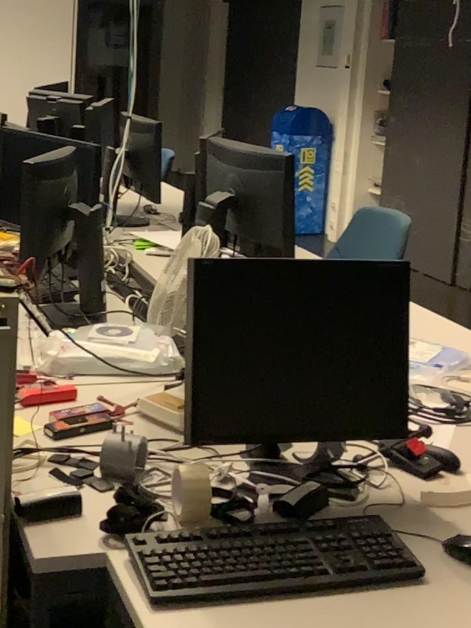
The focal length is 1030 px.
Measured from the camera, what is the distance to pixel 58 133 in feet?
12.5

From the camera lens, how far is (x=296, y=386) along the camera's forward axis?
1.99 meters

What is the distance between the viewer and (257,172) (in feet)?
10.3

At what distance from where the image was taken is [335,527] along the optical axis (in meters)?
1.84

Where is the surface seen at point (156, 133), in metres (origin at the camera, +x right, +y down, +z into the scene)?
(-0.36, -0.82, 4.64)

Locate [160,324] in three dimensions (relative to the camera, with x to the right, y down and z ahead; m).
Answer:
(-0.20, 0.03, 2.79)

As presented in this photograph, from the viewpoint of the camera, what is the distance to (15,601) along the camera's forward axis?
1.97 m

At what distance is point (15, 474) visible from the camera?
1950 millimetres

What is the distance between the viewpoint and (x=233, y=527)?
180cm

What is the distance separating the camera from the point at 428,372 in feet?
9.08

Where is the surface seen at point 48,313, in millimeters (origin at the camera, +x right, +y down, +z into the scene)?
(-504, 1, 2786)

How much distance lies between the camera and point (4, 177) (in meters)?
3.05
